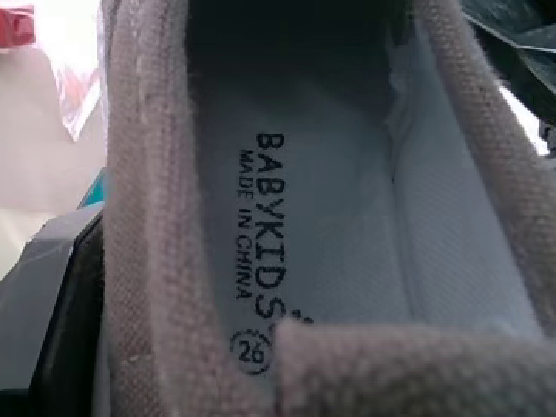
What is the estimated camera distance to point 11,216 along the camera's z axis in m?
0.34

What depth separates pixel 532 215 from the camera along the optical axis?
66 millimetres

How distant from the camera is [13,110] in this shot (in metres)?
0.42

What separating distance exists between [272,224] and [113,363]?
5.2 cm

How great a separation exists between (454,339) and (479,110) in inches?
0.95

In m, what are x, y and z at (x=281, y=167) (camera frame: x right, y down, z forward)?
(0.001, -0.008, 0.116)

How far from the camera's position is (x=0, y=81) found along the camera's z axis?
1.459 feet

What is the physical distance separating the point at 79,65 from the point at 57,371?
45.9 cm

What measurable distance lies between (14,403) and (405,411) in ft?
0.12

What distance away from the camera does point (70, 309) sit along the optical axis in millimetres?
66

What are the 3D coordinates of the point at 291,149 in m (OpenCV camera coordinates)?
(0.002, -0.011, 0.117)

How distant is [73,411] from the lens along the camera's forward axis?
0.06 metres

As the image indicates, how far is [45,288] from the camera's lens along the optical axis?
69 mm

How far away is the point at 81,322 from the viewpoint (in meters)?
0.07

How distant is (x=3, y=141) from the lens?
390 mm

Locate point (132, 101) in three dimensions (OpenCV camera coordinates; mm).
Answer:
(-15, -11, 63)

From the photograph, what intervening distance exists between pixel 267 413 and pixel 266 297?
0.135 ft

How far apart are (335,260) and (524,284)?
0.04m
